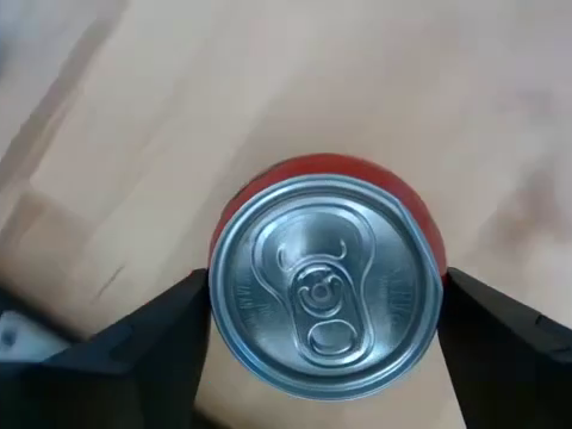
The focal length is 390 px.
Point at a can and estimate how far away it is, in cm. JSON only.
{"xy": [328, 252], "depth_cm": 8.8}
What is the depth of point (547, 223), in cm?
21.6
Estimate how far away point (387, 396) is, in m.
0.237
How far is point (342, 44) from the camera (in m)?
0.206
